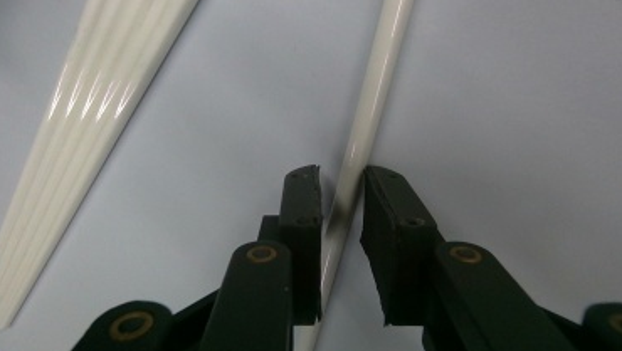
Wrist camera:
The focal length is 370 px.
the depth at the surface at column 81, row 69?
Answer: From the viewpoint of this photo, the surface at column 81, row 69 is 12.8cm away.
Depth of the surface at column 527, row 138 from the viewer?
Answer: The distance between the lens and the surface at column 527, row 138 is 9.4cm.
What's the camera's distance to the surface at column 535, row 224?
Answer: In this image, the depth of the surface at column 535, row 224 is roughly 9.7cm.
